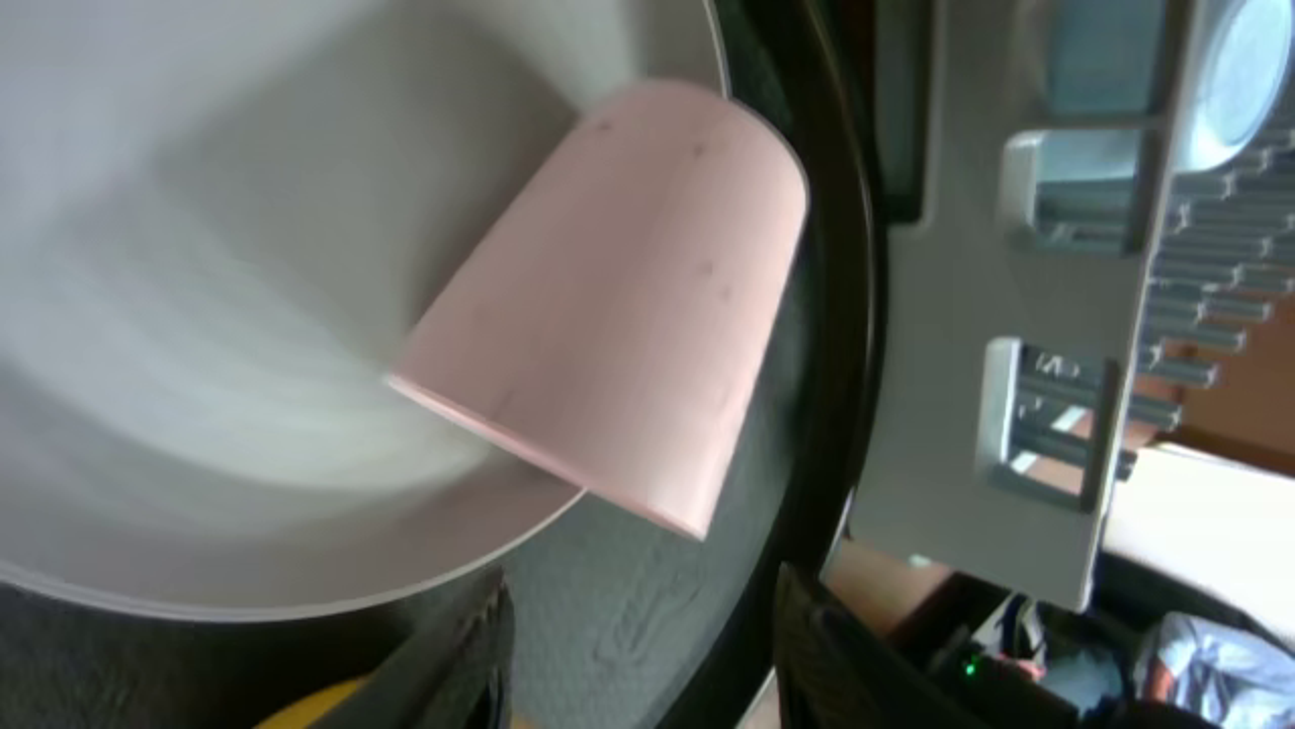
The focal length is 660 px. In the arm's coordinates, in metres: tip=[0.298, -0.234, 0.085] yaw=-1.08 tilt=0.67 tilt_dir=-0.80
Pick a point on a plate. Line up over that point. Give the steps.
Plate: pixel (203, 304)
Where the gripper would land: (419, 411)
Gap right in the picture ≈ -0.042 m
Gap up in the picture ≈ 0.032 m
Picture right, in the arm's axes = (cos(yaw), sin(yaw)) = (cos(-1.08), sin(-1.08)) = (0.471, -0.882)
Picture up, in the arm's axes = (-sin(yaw), cos(yaw)) = (0.882, 0.471)
Move = gap right × picture right + gap up × picture up = -0.042 × (0.471, -0.882) + 0.032 × (0.882, 0.471) = (0.008, 0.052) m
Target = tip + move = (0.298, -0.234) + (0.008, 0.052) = (0.306, -0.182) m
Length of the move = √(0.008² + 0.052²) = 0.053 m
Already lined up (within 0.02 m)? 0.053 ≥ 0.02, so no
